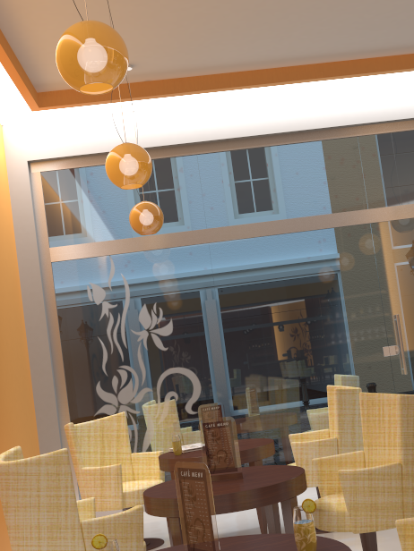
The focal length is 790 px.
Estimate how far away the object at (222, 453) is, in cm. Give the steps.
Edges: (216, 421), (226, 479)
Real size ~ 31.9 cm
Apparent size = sqrt((226 - 216)**2 + (479 - 421)**2) = 59 px
Depth = focal length * real size / apparent size = 790 * 31.9 / 59 = 427.1 cm
